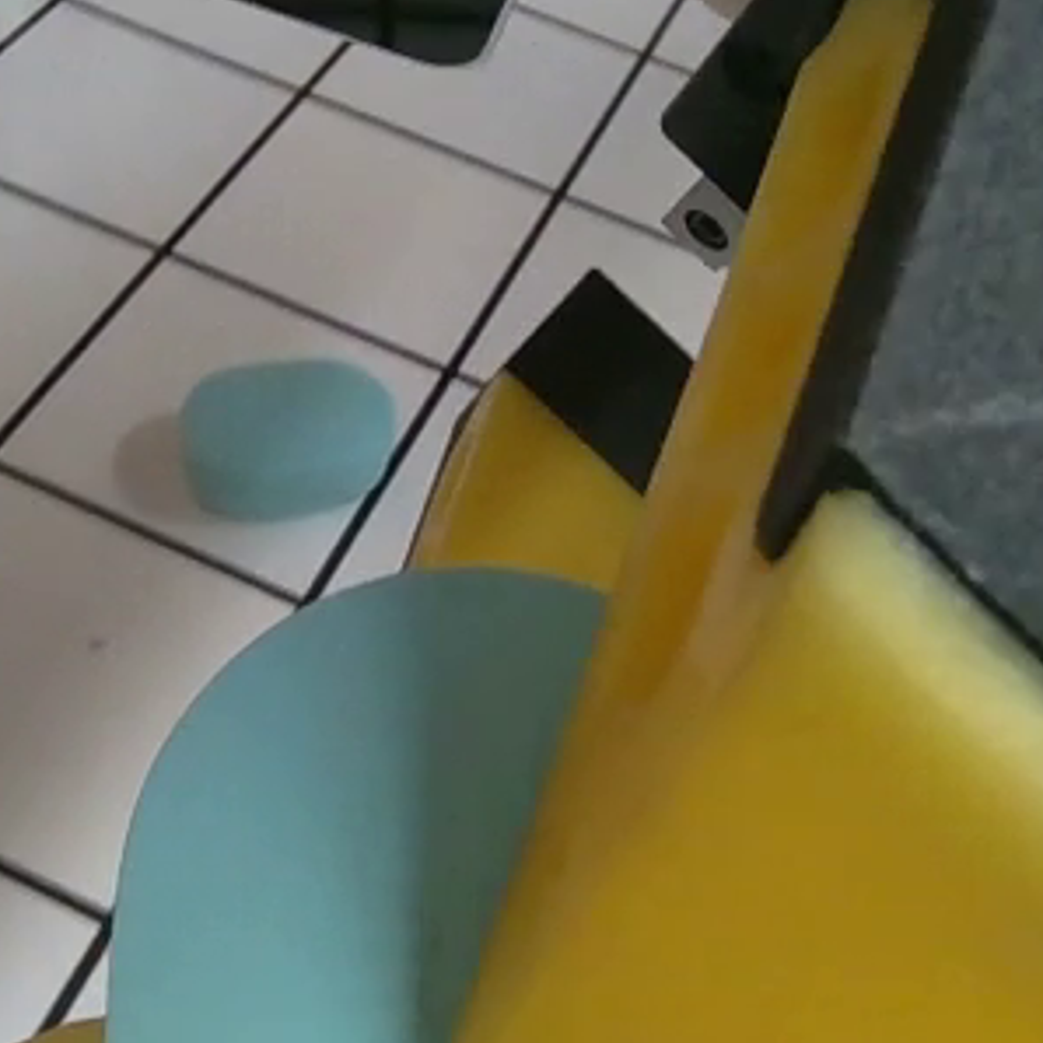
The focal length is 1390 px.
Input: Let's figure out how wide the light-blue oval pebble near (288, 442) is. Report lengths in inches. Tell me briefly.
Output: Around 2.3 inches, I'd say.
